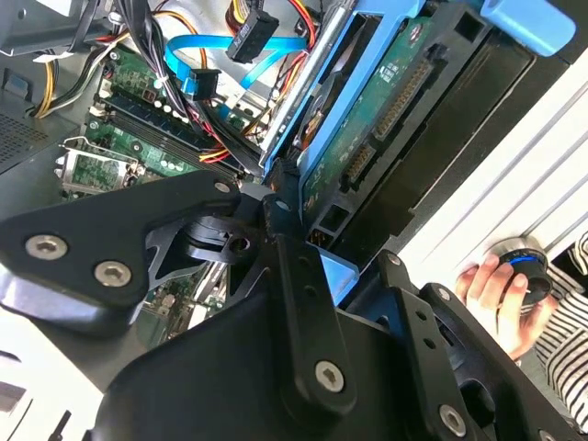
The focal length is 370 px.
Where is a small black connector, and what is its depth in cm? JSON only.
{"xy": [260, 25], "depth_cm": 15.6}
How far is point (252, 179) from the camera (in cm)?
36.6
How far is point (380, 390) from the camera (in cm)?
7.3
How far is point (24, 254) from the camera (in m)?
0.06
